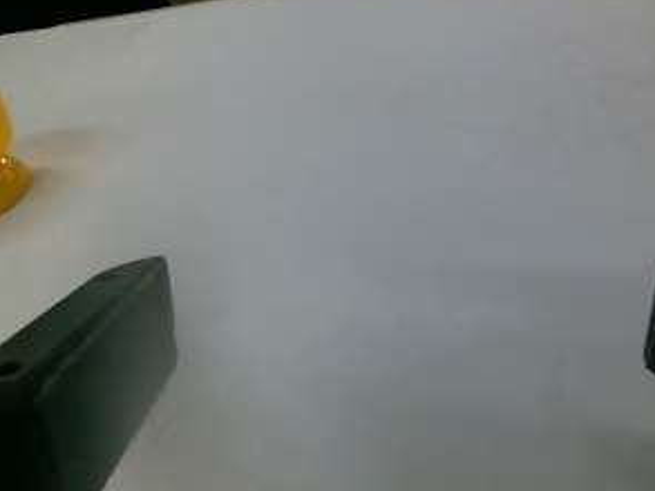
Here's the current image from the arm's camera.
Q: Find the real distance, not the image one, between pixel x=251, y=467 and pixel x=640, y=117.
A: 19.6 centimeters.
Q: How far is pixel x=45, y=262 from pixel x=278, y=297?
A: 13.4 centimeters.
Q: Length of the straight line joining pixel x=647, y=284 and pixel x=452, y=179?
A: 8.3 centimeters.
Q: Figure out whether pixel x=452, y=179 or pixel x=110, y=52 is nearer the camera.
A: Pixel x=452, y=179.
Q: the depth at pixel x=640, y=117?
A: 19.0 centimeters.
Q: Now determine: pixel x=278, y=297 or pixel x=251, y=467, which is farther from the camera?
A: Pixel x=278, y=297.
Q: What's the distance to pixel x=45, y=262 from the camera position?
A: 24.5 centimeters.
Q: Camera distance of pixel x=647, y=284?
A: 13.8 centimeters.
